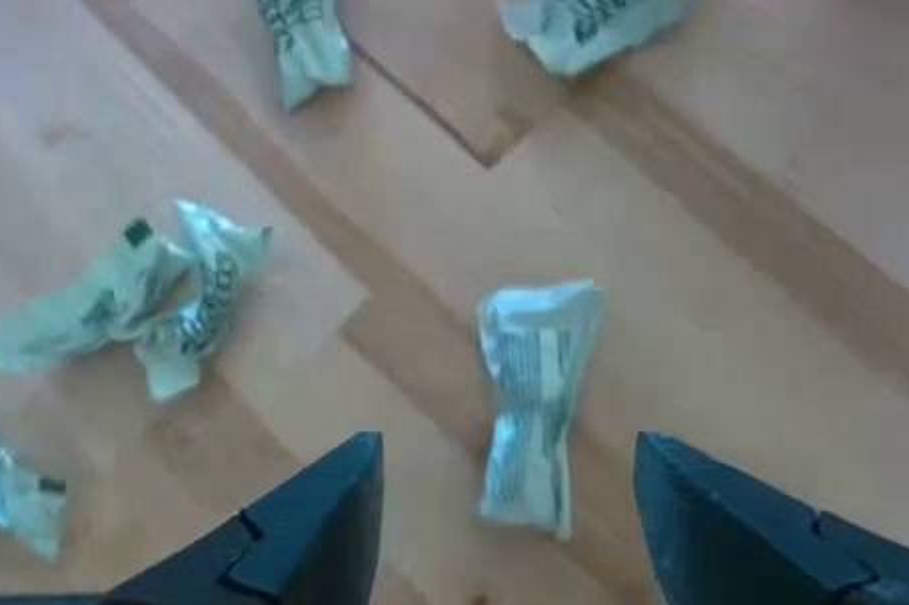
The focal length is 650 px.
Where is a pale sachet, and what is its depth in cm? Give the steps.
Location: (538, 320)
Endpoints: (541, 288), (541, 530)
Apparent size = 530 − 288 = 242 px
Physical size ≈ 5.6 cm
Distance = focal length × physical size / apparent size = 650 × 5.6 / 242 = 15.0 cm
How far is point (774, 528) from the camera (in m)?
0.073
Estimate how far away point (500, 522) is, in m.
0.155
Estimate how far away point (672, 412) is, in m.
0.152
